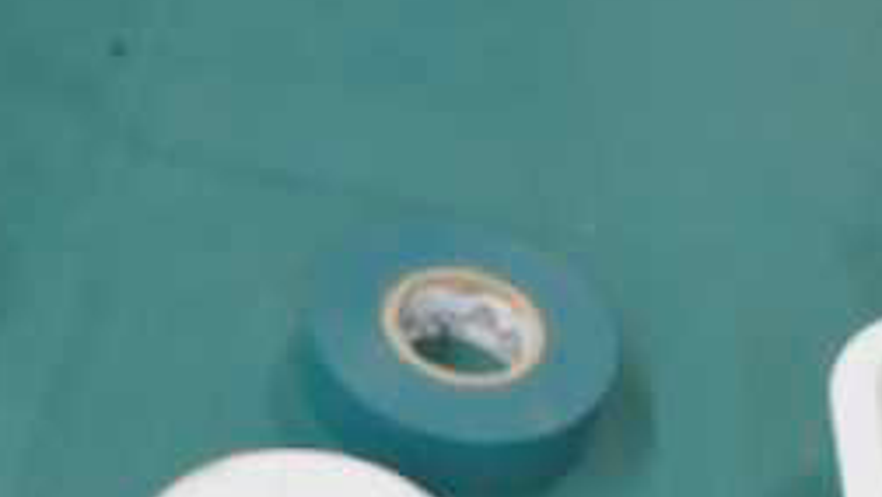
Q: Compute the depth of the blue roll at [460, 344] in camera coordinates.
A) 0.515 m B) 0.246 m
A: A
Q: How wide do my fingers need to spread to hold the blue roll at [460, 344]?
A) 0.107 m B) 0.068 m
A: B
